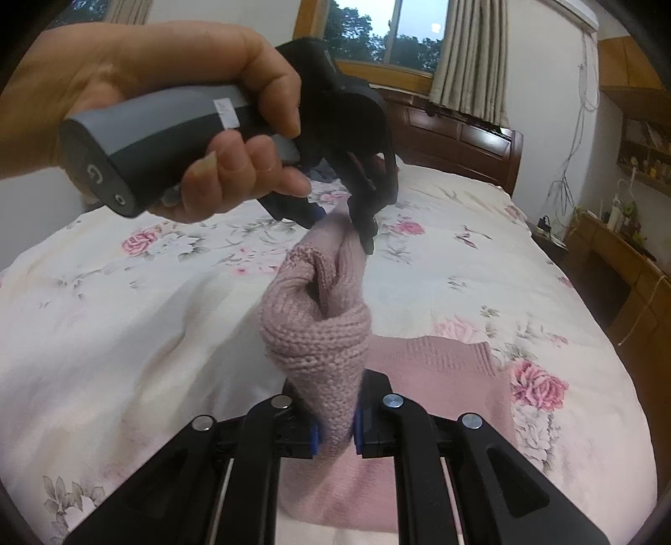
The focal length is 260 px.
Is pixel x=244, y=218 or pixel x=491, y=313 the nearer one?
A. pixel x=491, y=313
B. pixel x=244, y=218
A.

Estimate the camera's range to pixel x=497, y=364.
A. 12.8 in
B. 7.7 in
A.

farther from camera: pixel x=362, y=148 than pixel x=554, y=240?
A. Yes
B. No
B.

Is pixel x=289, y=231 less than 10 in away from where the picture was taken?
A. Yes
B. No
B.

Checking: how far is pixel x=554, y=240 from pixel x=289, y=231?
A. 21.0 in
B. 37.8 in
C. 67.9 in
C.

